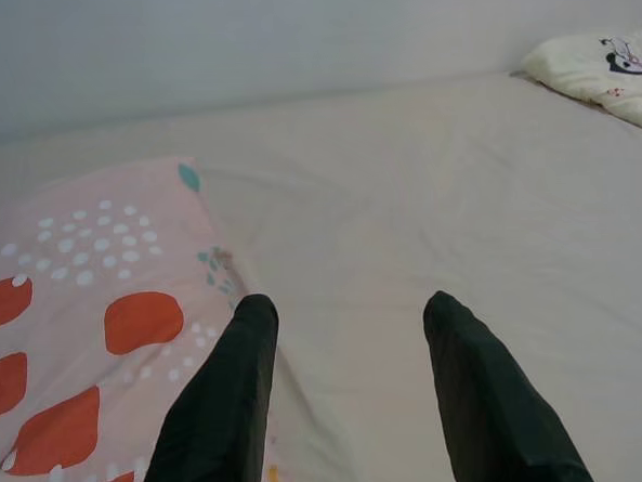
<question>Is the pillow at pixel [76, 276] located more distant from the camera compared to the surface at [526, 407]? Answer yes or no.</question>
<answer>yes</answer>
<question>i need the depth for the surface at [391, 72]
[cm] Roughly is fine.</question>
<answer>In this image, the depth of the surface at [391, 72] is roughly 96 cm.</answer>
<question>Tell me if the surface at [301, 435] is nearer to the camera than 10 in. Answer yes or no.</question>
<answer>no</answer>
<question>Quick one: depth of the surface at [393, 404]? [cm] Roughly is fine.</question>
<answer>The surface at [393, 404] appears at a camera distance of 43 cm.</answer>
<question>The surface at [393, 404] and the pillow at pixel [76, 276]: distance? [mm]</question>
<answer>The actual distance between the surface at [393, 404] and the pillow at pixel [76, 276] is close to 311 mm.</answer>
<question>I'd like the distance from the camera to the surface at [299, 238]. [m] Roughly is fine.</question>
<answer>The z-distance from the camera to the surface at [299, 238] is 0.60 m.</answer>
